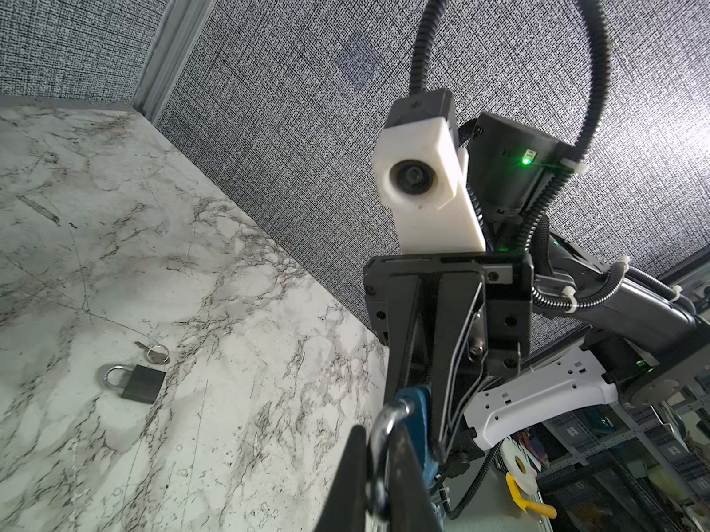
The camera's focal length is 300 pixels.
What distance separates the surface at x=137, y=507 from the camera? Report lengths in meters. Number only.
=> 0.263
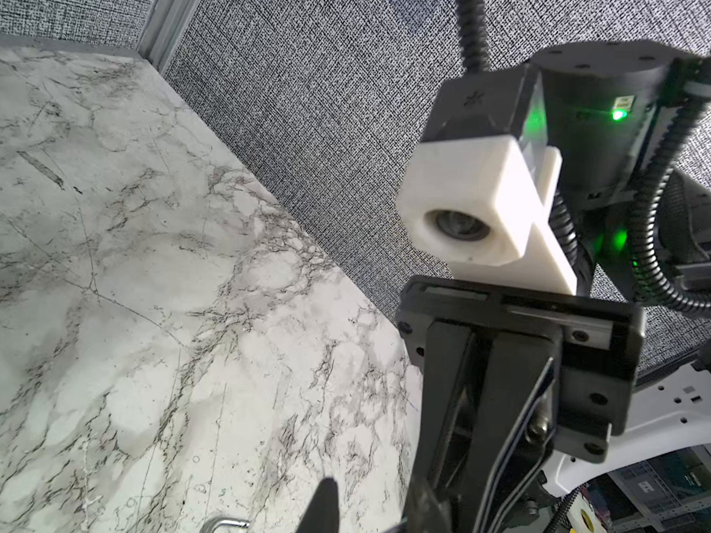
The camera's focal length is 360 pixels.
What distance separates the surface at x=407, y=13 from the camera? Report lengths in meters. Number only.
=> 0.554
